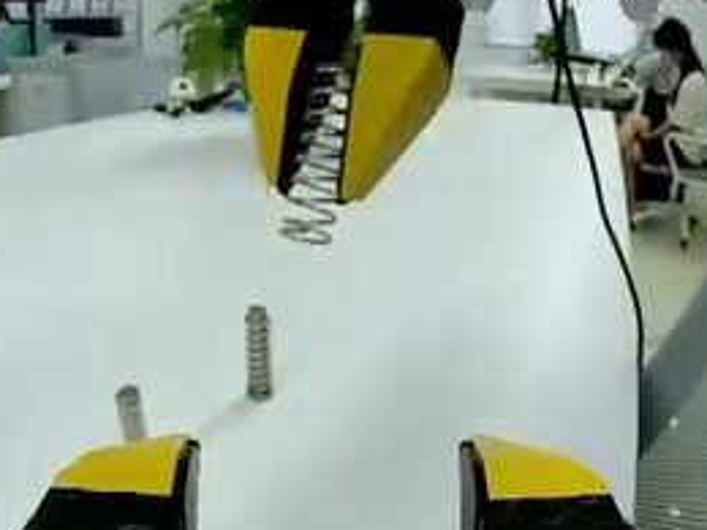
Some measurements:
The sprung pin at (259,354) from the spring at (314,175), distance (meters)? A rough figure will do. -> ~0.19 metres
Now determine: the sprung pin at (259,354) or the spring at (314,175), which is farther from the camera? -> the sprung pin
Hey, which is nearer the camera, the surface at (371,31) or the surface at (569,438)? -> the surface at (371,31)
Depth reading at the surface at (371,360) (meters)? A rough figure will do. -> ~0.38 metres
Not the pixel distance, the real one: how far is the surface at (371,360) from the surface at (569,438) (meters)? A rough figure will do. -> ~0.14 metres
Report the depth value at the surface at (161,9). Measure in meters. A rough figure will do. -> ~6.00 metres
